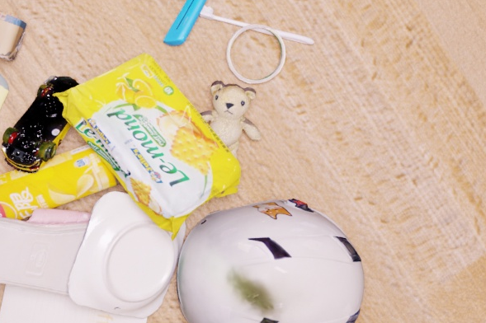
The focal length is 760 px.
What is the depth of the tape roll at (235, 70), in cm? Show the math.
Edges: (225, 54), (286, 54)
Physical size ≈ 8.8 cm
Size in the image = 286 - 225 = 61 px
Distance = focal length × physical size / size in the image = 760 × 8.8 / 61 = 109.6 cm
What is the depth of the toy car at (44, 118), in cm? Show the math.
Edges: (77, 81), (11, 166)
Physical size ≈ 14.7 cm
Size in the image = √((77 - 11)² + (166 - 81)²) = 108 px
Distance = focal length × physical size / size in the image = 760 × 14.7 / 108 = 103.4 cm
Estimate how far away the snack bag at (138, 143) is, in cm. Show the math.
Edges: (97, 76), (204, 203)
Physical size ≈ 22.3 cm
Size in the image = √((204 - 97)² + (203 - 76)²) = 166 px
Distance = focal length × physical size / size in the image = 760 × 22.3 / 166 = 102.1 cm
